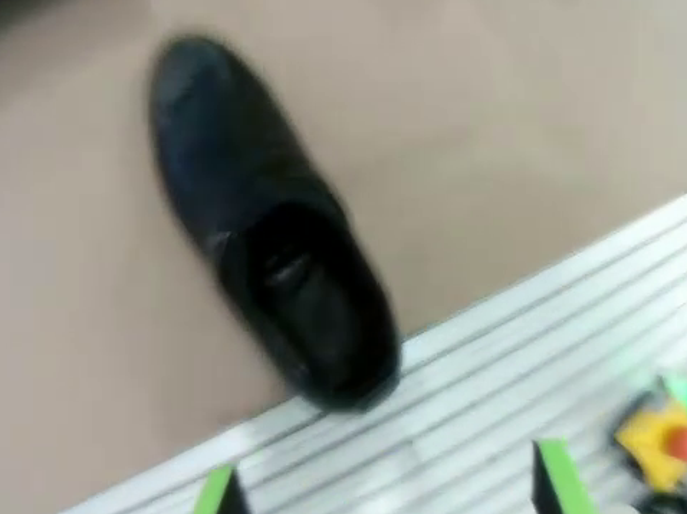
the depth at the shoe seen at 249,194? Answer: Close to 0.254 m.
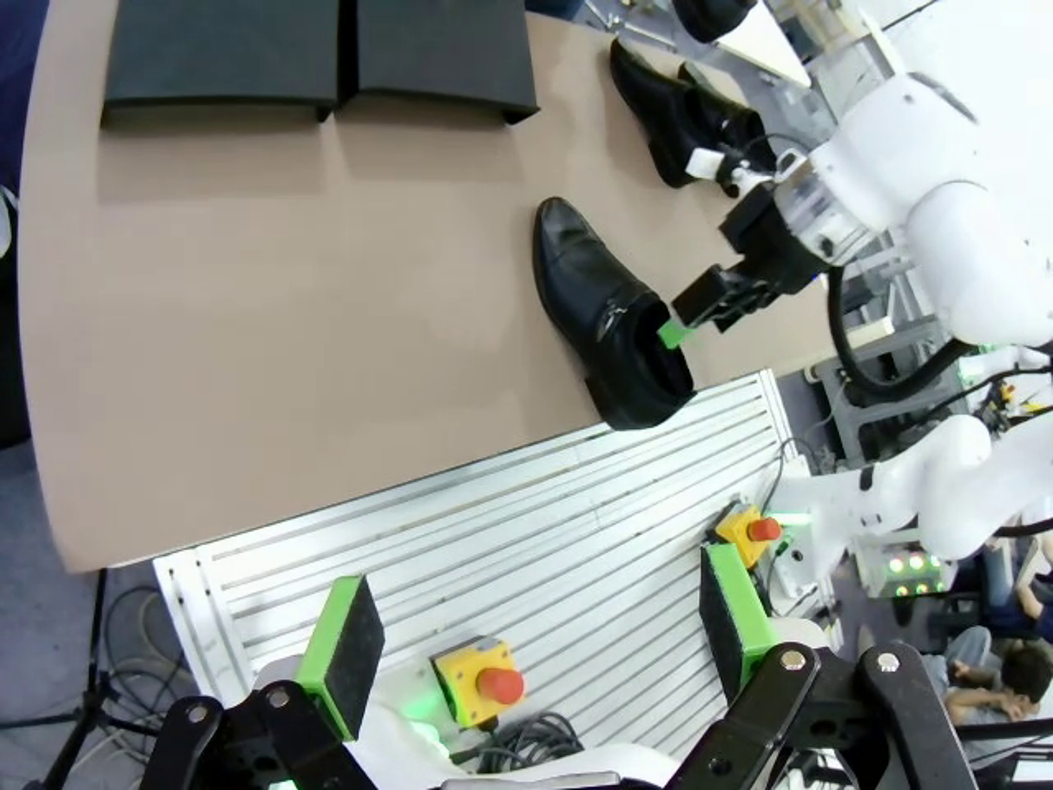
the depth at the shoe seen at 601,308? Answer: Close to 0.592 m.
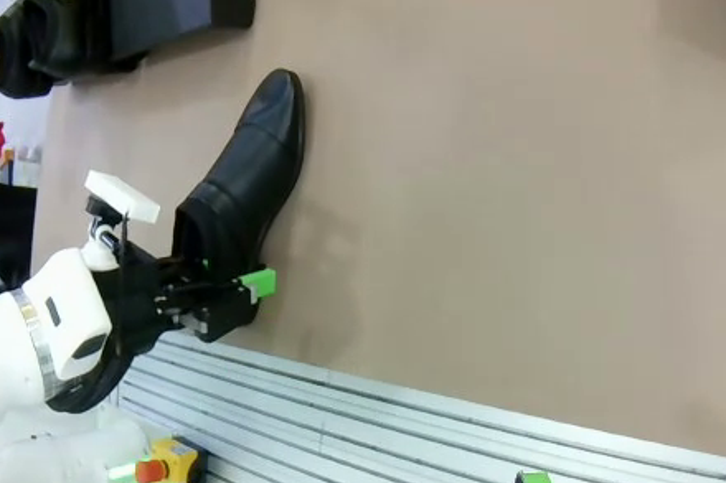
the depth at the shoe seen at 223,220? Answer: Close to 0.546 m.
